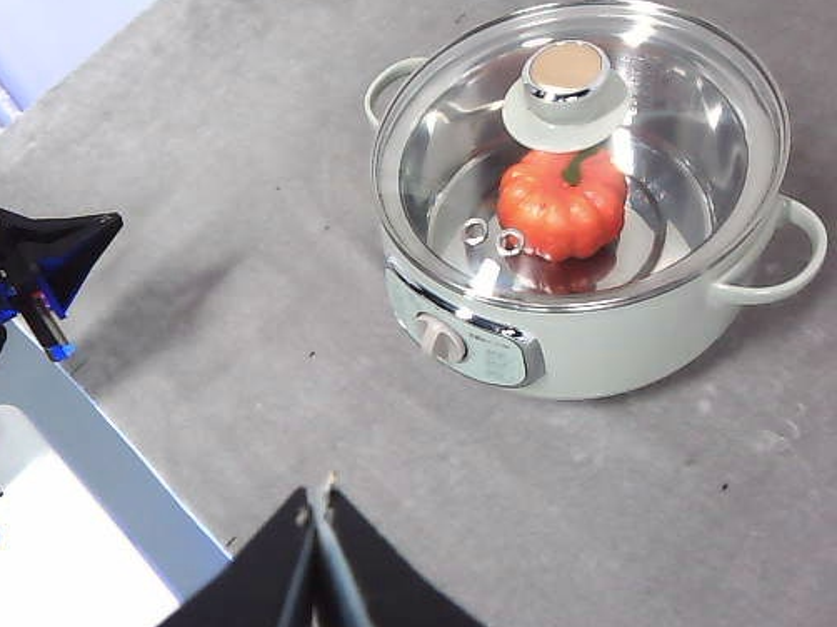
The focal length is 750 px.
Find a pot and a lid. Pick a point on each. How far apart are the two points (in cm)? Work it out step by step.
Pot: pixel (571, 339), depth ≈ 44.3 cm
Lid: pixel (569, 99), depth ≈ 41.1 cm
Offset across the image ≈ 13.0 cm
Depth offset = 44.3 - 41.1 = 3.2 cm
Distance = √(offset across the image² + depth offset²) = √(13.0² + 3.2²) = 13.4 cm
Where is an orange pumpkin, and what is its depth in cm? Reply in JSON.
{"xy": [566, 202], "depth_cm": 47.7}
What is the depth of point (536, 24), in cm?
50.2
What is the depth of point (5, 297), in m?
0.494
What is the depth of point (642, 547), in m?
0.469
